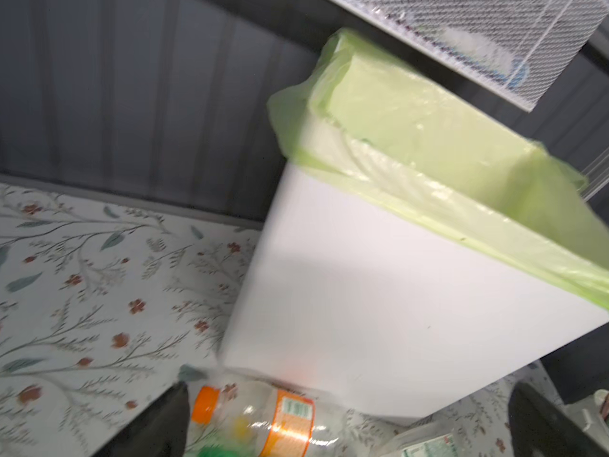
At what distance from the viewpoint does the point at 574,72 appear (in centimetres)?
43.5

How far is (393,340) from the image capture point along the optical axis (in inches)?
10.66

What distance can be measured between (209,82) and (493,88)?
0.330m

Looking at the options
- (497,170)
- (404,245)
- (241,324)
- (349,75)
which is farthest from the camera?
(497,170)

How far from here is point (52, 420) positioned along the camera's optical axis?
319 millimetres

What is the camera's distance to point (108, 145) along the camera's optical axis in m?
0.465

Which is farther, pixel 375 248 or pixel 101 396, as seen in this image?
pixel 101 396

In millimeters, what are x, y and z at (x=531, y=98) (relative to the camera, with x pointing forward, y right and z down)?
(317, 248, -133)

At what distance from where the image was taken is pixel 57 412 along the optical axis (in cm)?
32.4

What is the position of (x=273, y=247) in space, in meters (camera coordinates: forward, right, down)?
(0.228, -0.019, 0.012)

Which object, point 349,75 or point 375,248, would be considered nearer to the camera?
point 375,248

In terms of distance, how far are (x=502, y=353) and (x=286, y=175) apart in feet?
0.766

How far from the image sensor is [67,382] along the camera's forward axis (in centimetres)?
34.0

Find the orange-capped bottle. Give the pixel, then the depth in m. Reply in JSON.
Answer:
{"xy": [281, 422], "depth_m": 0.317}

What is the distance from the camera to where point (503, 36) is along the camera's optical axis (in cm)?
27.5

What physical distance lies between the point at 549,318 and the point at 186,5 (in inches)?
17.31

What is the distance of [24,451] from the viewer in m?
0.302

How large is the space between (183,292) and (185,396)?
0.357 m
